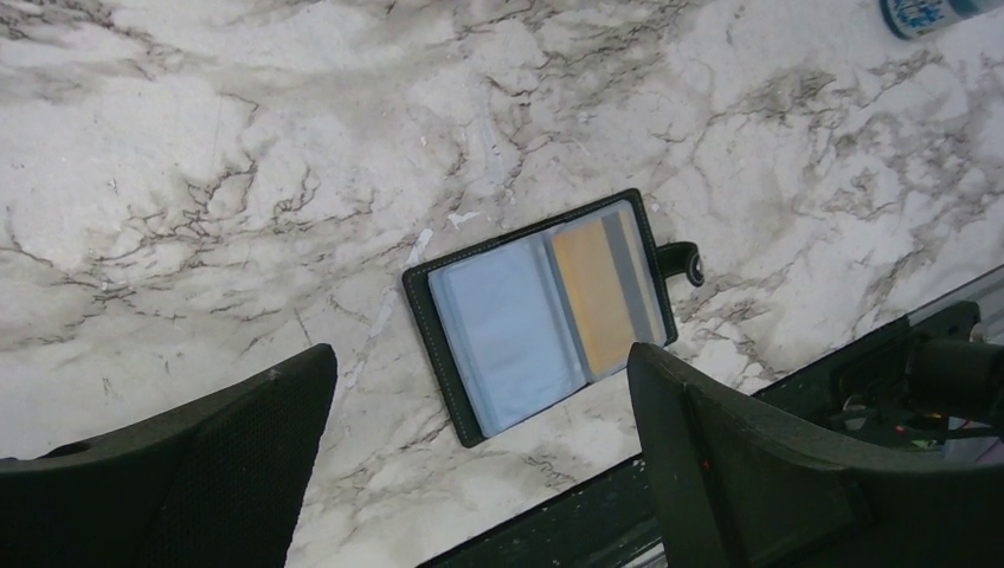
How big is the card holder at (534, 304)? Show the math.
Physical size ≈ 16.1 cm
Edges: (431, 360), (699, 262)
Apparent size = √((699 − 431)² + (360 − 262)²) = 285 px
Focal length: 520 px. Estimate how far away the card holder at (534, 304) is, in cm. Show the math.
Depth = focal length × physical size ÷ apparent size = 520 × 16.1 ÷ 285 = 29.4 cm
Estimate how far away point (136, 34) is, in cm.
21.6
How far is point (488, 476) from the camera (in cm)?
29.2
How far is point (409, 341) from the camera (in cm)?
27.0
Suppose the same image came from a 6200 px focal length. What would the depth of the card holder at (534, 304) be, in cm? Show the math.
Depth = focal length × physical size ÷ apparent size = 6200 × 16.1 ÷ 285 = 350.2 cm
